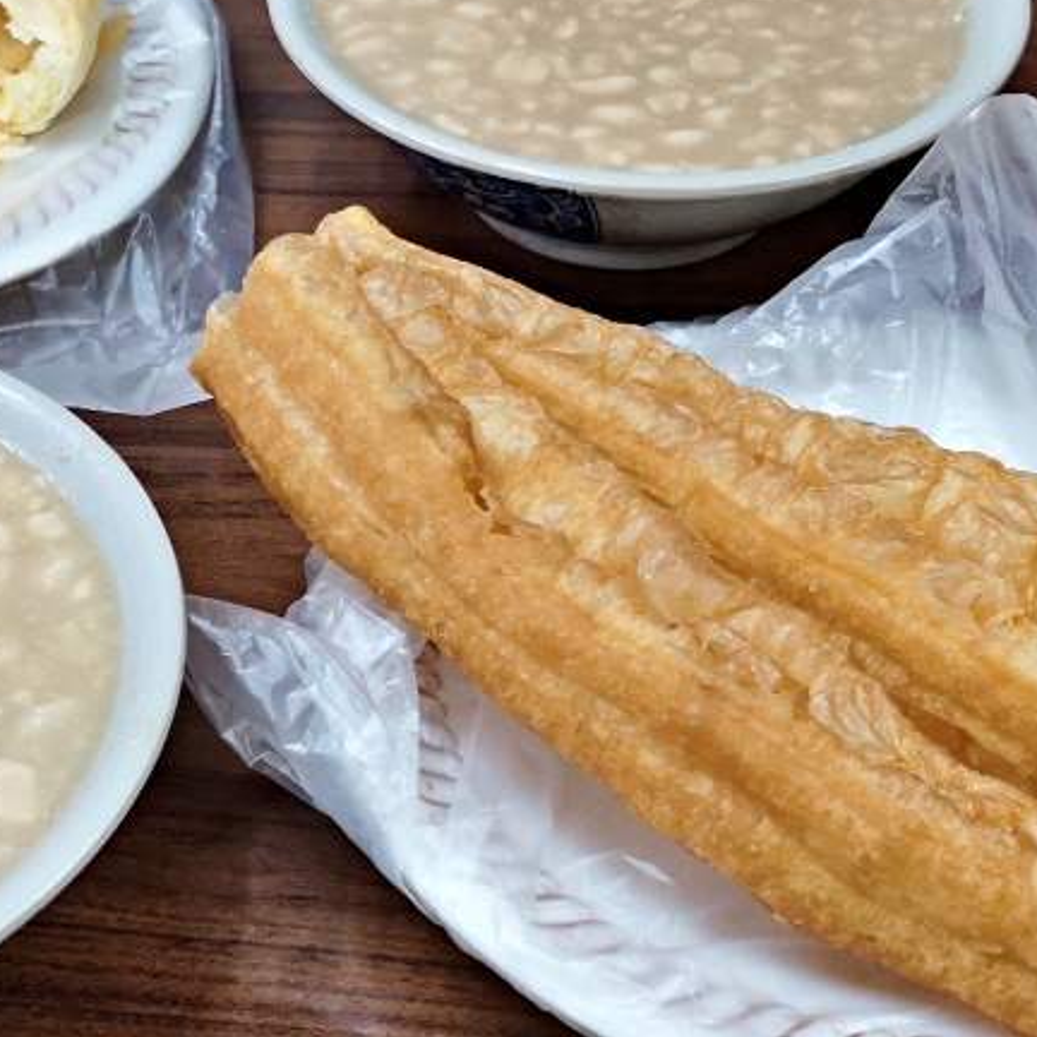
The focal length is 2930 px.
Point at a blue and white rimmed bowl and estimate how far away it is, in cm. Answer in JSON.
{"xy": [666, 200], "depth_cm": 53.3}
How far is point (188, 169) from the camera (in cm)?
61.0
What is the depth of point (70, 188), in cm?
58.3
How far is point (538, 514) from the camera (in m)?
0.46
